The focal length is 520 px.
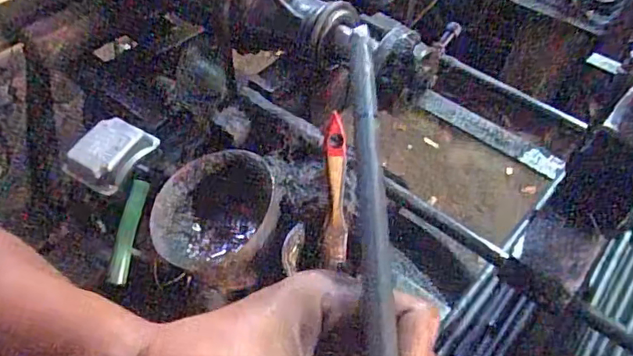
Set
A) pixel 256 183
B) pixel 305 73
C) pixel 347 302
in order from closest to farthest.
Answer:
1. pixel 347 302
2. pixel 256 183
3. pixel 305 73

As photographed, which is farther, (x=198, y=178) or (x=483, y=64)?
(x=483, y=64)

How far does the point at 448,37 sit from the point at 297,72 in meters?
0.187

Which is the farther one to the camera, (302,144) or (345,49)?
(345,49)

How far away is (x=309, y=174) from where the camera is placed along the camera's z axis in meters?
0.513

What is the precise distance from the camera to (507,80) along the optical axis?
0.587 meters

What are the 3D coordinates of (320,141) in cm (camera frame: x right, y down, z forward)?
(0.4, -3.6, 52.2)

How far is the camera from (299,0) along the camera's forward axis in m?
0.578

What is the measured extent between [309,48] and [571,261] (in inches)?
14.28

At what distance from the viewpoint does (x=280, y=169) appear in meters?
0.524

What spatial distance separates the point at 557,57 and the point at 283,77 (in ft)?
1.029

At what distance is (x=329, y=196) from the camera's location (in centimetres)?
49.5

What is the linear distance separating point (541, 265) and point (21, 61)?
74.0 cm

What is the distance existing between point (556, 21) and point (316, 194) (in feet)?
0.916

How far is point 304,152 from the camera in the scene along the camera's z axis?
20.77 inches

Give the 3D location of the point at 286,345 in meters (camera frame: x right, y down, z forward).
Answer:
(-0.011, 0.062, 0.194)

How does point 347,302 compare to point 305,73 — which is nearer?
point 347,302

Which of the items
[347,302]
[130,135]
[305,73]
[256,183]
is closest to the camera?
[347,302]

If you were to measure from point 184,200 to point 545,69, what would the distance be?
0.400 m

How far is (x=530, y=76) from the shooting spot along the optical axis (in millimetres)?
569

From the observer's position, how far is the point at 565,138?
622 mm

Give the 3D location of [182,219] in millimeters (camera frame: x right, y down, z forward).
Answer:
(-135, 42, 526)

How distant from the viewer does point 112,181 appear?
567 millimetres
